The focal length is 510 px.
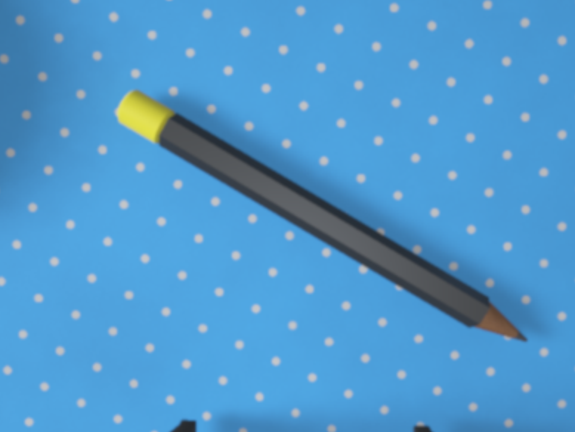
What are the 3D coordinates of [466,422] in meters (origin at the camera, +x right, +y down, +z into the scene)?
(0.056, 0.065, 0.158)

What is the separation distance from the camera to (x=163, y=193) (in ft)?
0.52

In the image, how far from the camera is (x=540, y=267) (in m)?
0.16

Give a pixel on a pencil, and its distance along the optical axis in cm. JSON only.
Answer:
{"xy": [312, 213], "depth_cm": 14.7}

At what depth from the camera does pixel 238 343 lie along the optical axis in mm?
158

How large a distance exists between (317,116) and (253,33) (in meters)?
0.03

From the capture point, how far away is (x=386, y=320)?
15.8 centimetres

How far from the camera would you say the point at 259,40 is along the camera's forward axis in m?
0.16

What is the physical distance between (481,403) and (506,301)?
33 mm

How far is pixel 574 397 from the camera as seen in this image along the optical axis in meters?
0.16

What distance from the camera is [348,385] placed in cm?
15.8

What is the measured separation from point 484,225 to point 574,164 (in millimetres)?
33

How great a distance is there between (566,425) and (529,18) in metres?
0.13

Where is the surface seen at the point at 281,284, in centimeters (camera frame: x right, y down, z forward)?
(-0.2, 2.1, 15.8)

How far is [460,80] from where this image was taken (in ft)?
0.51
